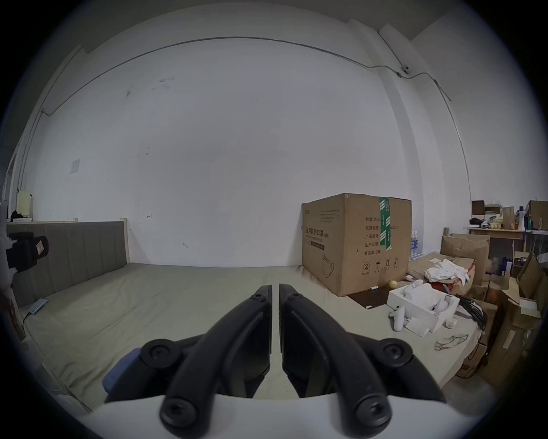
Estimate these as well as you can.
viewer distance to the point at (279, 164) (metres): 1.2
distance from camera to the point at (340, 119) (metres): 1.3
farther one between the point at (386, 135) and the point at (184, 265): point at (386, 135)
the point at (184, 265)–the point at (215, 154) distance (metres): 0.9
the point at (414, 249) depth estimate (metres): 1.2
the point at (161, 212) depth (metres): 1.1
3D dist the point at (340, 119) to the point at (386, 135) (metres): 0.7
